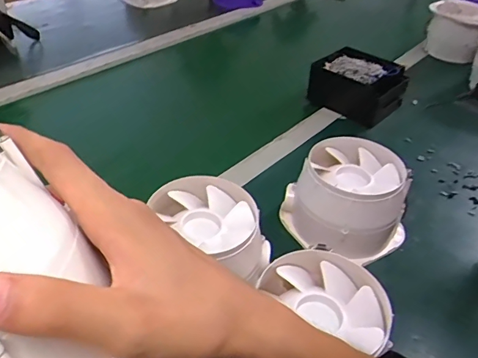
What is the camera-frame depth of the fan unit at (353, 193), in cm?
56.5
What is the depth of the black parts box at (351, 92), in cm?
82.9
